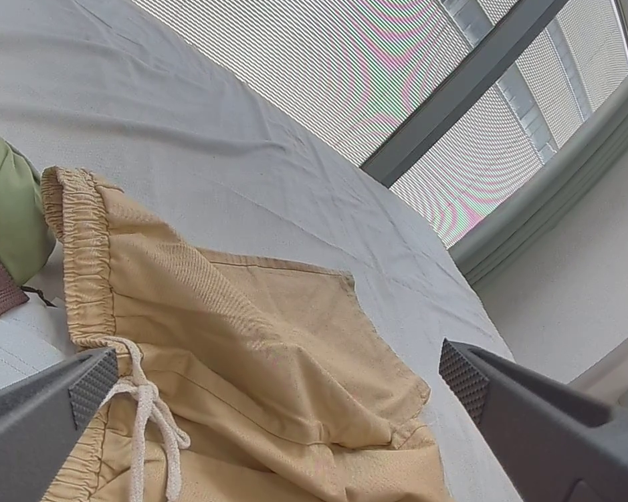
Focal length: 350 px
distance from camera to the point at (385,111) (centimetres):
138.4
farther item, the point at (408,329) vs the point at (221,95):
point at (221,95)
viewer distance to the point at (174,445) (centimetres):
19.3
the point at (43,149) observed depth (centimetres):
26.3
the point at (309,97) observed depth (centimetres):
124.1
